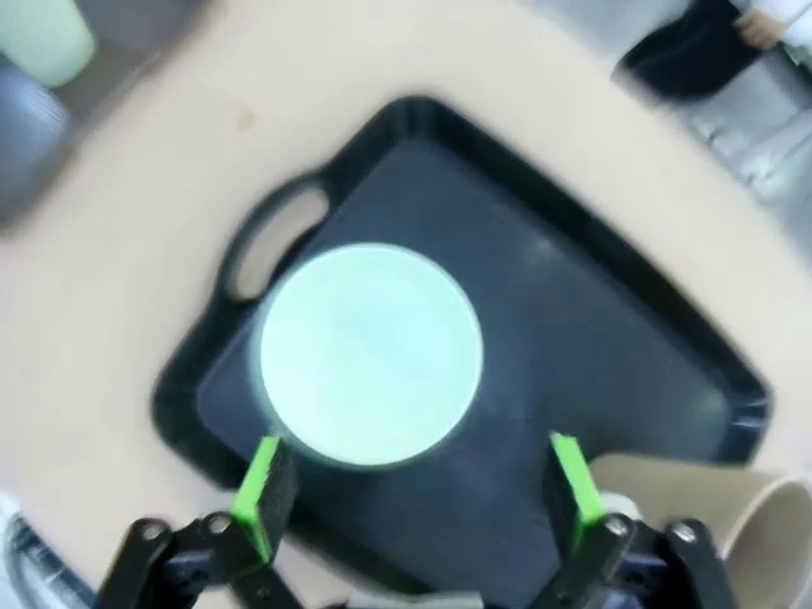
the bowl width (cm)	11.6
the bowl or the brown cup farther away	bowl
